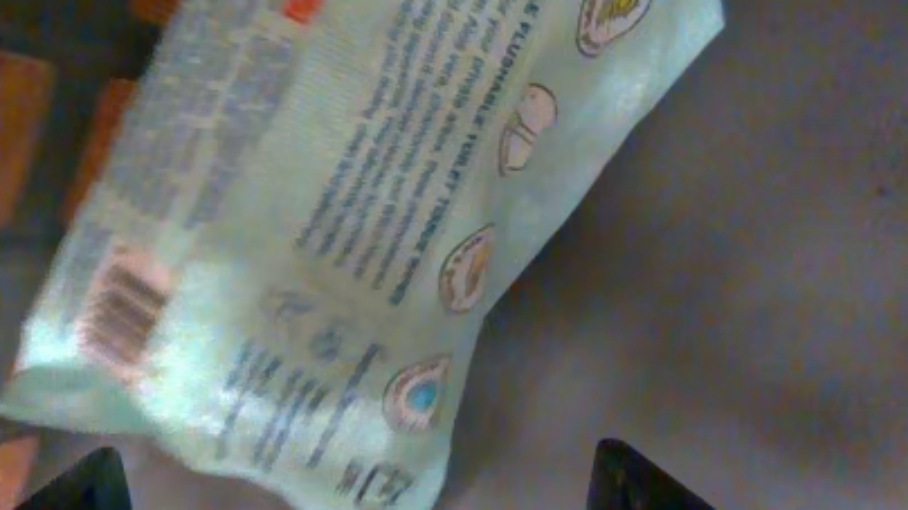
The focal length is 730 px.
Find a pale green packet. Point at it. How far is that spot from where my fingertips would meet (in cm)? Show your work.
Where the fingertips would meet: pixel (356, 486), depth ≈ 9.5 cm
Pale green packet: pixel (385, 160), depth ≈ 9.7 cm
Ahead = object depth − fingertip depth = 9.7 − 9.5 = 0.2 cm
Right of the fingertips ≈ 0.4 cm
Down from the fingertips ≈ -4.3 cm
Distance = √(ahead² + right² + down²) = √(0.2² + 0.4² + (-4.3)²) = 4.3 cm
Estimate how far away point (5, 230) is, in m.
0.110
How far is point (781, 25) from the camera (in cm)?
10.3
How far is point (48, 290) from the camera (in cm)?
11.8
